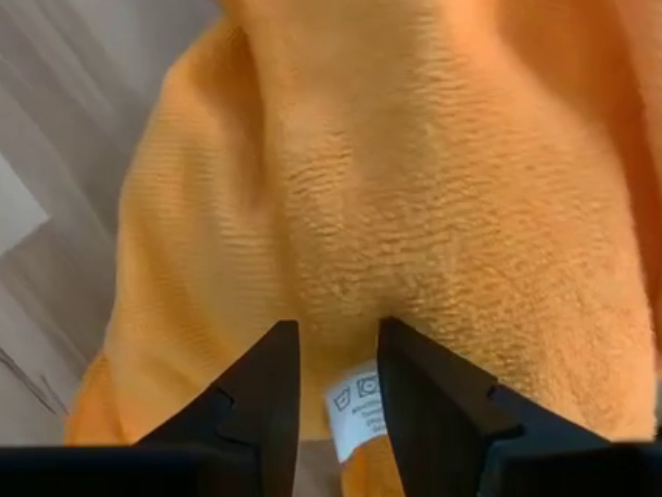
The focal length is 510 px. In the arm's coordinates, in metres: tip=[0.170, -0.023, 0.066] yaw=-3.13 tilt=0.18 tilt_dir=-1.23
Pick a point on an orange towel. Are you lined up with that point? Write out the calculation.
Orange towel: pixel (326, 285)
Going straight down, the gripper lands at: (346, 333)
Offset right in the image ≈ -0.005 m
Offset up in the image ≈ 0.010 m
Image right, in the arm's axes = (cos(yaw), sin(yaw)) = (cos(-3.13), sin(-3.13)) = (-1.000, -0.012)
Image up, in the arm's axes = (-sin(yaw), cos(yaw)) = (0.012, -1.000)
Move = offset right · image right + offset up · image up = -0.005 · (-1.000, -0.012) + 0.010 · (0.012, -1.000) = (0.005, -0.010) m
New position = tip + move = (0.170, -0.023) + (0.005, -0.010) = (0.175, -0.033) m
Length of the move = √(0.005² + (-0.010)²) = 0.011 m
Lined up (within 0.02 m)? 0.011 < 0.02, so yes
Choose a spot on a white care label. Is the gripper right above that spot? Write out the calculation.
White care label: pixel (346, 413)
Going straight down, the gripper lands at: (346, 333)
Offset right in the image ≈ 0.000 m
Offset up in the image ≈ -0.019 m
Image right, in the arm's axes = (cos(yaw), sin(yaw)) = (cos(-3.13), sin(-3.13)) = (-1.000, -0.012)
Image up, in the arm's axes = (-sin(yaw), cos(yaw)) = (0.012, -1.000)
Move = offset right · image right + offset up · image up = 0.000 · (-1.000, -0.012) + (-0.019) · (0.012, -1.000) = (0.000, 0.019) m
New position = tip + move = (0.170, -0.023) + (0.000, 0.019) = (0.170, -0.004) m
Length of the move = √(0.000² + 0.019²) = 0.019 m
Lined up (within 0.02 m)? 0.019 < 0.02, so yes
